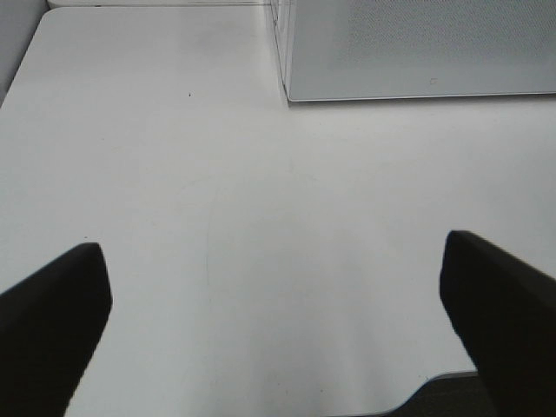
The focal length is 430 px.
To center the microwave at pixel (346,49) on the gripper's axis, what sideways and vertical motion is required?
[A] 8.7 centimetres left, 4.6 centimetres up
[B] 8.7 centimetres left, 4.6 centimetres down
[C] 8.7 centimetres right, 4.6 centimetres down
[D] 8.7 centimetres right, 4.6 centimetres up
[D] 8.7 centimetres right, 4.6 centimetres up
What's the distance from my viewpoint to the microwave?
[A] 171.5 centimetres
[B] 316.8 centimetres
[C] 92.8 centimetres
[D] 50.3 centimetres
[D] 50.3 centimetres
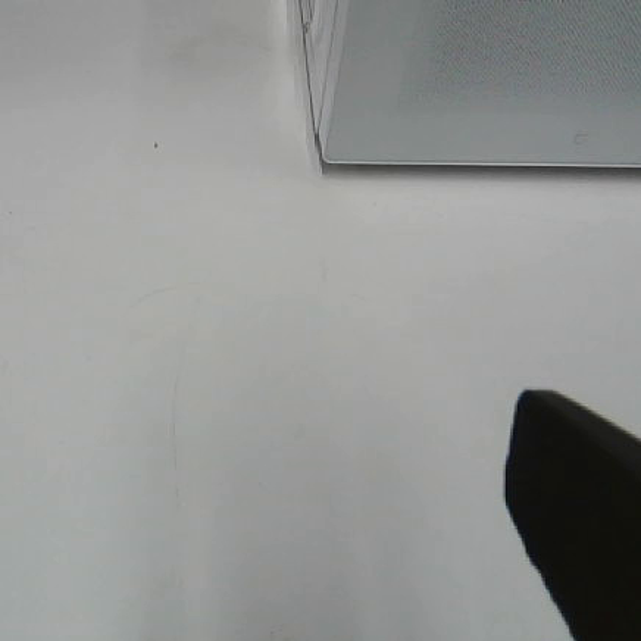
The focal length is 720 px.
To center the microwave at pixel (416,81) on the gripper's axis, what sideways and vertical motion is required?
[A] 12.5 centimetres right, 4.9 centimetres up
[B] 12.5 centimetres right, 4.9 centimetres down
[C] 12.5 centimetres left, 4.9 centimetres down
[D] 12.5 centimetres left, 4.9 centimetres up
[A] 12.5 centimetres right, 4.9 centimetres up
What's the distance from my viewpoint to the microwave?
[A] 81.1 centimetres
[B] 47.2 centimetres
[B] 47.2 centimetres
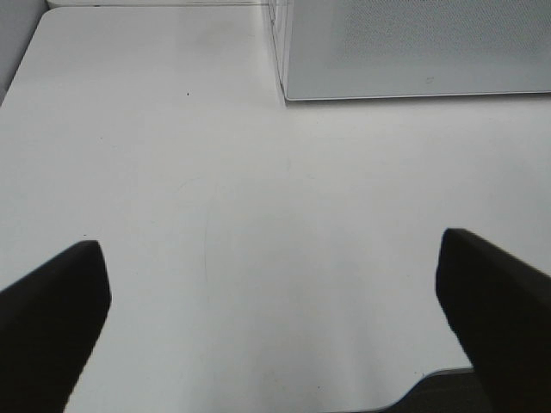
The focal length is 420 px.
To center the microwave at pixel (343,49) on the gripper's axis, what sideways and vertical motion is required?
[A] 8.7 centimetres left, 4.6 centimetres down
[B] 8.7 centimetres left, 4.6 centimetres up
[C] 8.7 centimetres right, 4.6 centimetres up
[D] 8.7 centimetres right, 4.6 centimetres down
[C] 8.7 centimetres right, 4.6 centimetres up
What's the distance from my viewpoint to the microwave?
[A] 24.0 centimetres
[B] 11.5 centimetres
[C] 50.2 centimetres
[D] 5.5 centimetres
[C] 50.2 centimetres
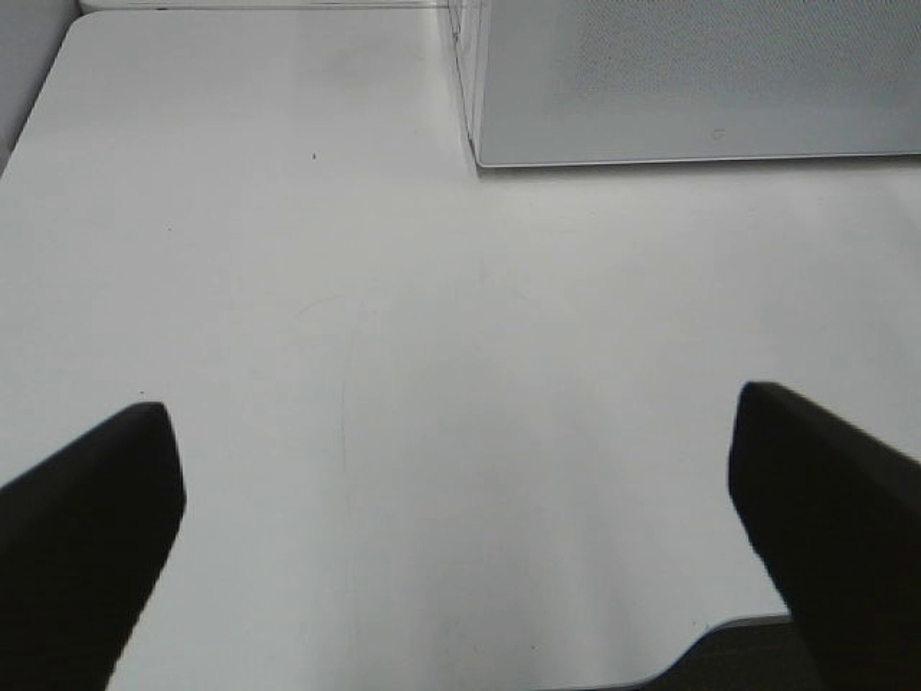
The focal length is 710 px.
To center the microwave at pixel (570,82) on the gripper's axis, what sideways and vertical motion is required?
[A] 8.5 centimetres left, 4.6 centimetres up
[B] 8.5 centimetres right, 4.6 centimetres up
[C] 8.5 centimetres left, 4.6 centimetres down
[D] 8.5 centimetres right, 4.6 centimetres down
[B] 8.5 centimetres right, 4.6 centimetres up
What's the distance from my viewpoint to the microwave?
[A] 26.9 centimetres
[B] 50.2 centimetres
[B] 50.2 centimetres
